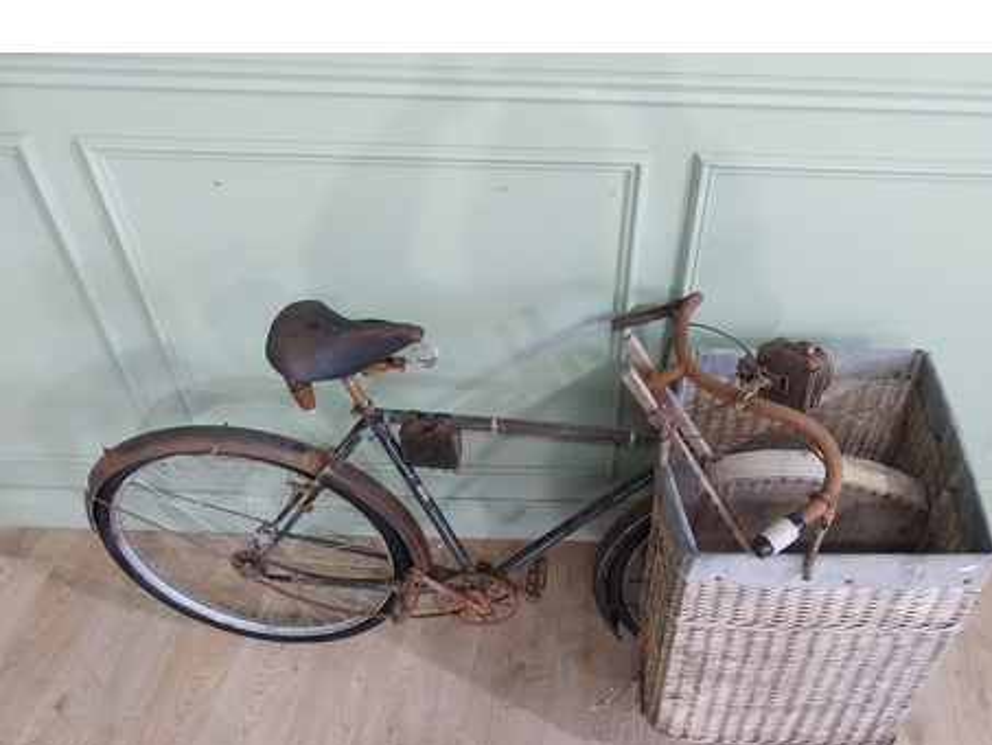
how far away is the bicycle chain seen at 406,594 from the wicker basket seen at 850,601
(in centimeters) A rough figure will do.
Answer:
84 cm
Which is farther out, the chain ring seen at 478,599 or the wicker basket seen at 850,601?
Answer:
the chain ring
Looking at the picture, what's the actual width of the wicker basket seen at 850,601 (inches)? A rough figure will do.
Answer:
23 in
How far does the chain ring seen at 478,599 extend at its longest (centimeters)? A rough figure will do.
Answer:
17 cm
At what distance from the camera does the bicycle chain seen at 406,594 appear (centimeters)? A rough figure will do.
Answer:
203 cm
